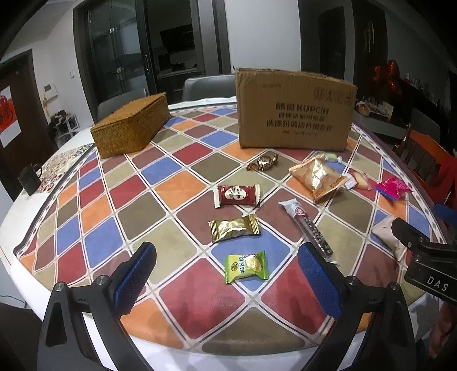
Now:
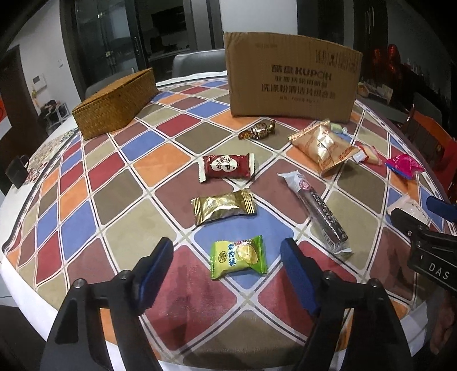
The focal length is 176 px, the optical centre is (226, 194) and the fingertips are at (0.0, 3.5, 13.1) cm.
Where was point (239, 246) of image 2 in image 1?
[247, 258]
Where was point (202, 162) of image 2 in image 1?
[217, 190]
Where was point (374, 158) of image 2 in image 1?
[364, 184]
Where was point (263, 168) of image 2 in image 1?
[267, 197]
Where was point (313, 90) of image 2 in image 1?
[312, 124]
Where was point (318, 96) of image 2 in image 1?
[316, 129]
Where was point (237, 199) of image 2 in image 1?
[245, 222]
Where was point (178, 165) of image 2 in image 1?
[196, 191]
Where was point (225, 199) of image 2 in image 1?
[236, 222]
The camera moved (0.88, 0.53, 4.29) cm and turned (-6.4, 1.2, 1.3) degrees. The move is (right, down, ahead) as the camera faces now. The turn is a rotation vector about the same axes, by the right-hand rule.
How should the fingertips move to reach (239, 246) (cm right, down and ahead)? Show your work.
In image 1: (247, 258)
Lens distortion: too large to triangulate
Depth ≈ 12.6 cm
Right of the camera ≈ 1.0 cm
Down from the camera ≈ 3.9 cm
From the fingertips = (right, down, depth) − fingertips = (1.0, 3.9, 12.6) − (0.0, 3.5, 13.1) = (1.0, 0.4, -0.5) cm
Is that point where the fingertips would close? yes
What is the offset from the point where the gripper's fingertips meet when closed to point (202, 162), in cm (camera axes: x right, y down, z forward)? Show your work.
In image 1: (217, 190)
Lens distortion: small
Corrected for the turn = (217, 190) rotated by (6.4, -1.2, -1.3) degrees = (213, 170)
Parallax in x = 213 − 202 = 11 px
Pixels from centre = 213 − 226 = -13 px
Depth = (focal length × move right − pixels from centre × move ahead) ÷ parallax = (176 × 0.88 − (-13) × 4.29) ÷ 11 = (154.88 − (-55.77)) ÷ 11 = 210.65 ÷ 11 = 19.2 cm
Right of the camera = (x − centre x) × depth ÷ focal length = (202 − 226) × 19.2 ÷ 176 = -2.6 cm
Down from the camera = (y − centre y) × depth ÷ focal length = (162 − 194) × 19.2 ÷ 176 = -3.5 cm
From the fingertips = (right, down, depth) − fingertips = (-2.6, -3.5, 19.2) − (0.0, 3.5, 13.1) = (-2.6, -7.0, 6.1) cm
Is that point where the fingertips would close? no
